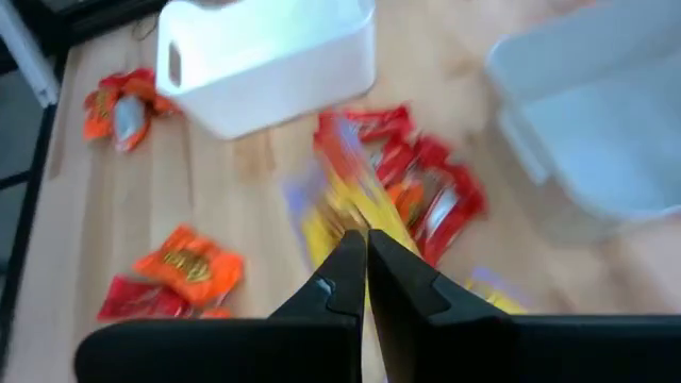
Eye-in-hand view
[request] If an object at the centre and the red packet @ 138,299 were listed from right to left, would the red packet @ 138,299 be listed after or before the centre object?
[reply] after
[request] Is a left pan the correct fix for the red packet @ 138,299 being off-centre?
[reply] yes
